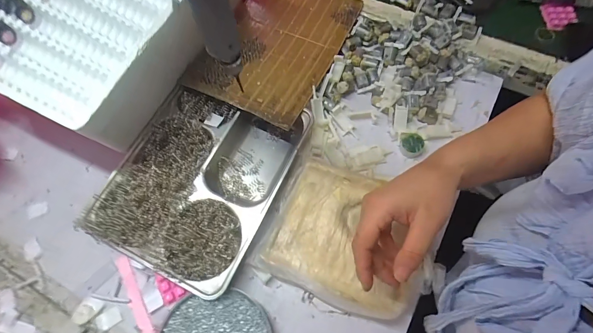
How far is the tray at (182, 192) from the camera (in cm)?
42.0
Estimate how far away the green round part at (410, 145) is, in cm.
44.4
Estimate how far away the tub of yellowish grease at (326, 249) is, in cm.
38.4
